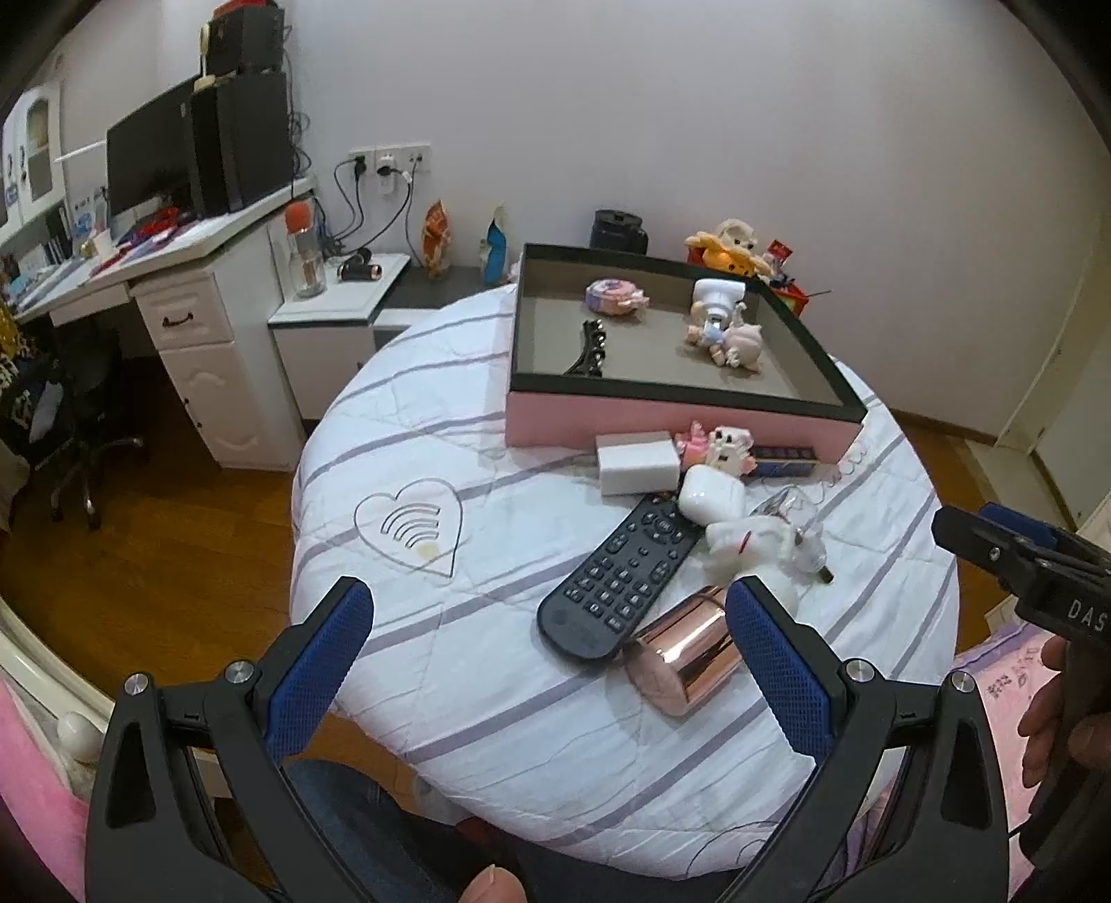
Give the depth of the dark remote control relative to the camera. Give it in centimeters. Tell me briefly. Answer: The camera sees the dark remote control at a depth of 19.9 cm.
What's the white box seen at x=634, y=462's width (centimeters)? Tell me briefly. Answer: To grasp the white box seen at x=634, y=462, the gripper must open about 5.0 cm.
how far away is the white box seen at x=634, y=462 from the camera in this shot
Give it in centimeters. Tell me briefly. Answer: Looking through the camera, the white box seen at x=634, y=462 is about 25.4 cm away.
